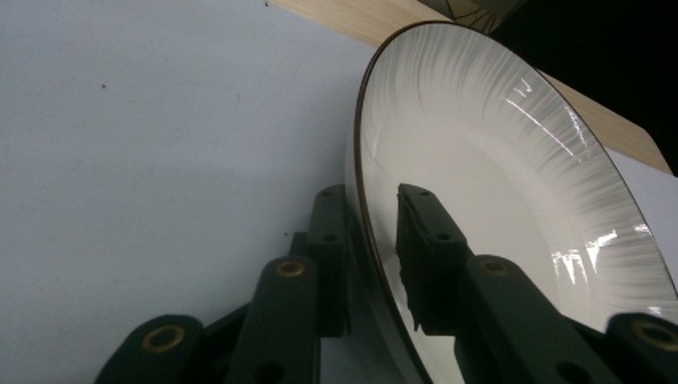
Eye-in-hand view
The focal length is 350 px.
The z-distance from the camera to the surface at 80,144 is 8 cm.
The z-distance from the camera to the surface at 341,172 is 12 cm.
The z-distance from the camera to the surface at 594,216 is 18 cm.
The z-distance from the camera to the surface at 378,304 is 7 cm.
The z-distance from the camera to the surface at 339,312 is 7 cm.
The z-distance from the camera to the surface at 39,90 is 8 cm.
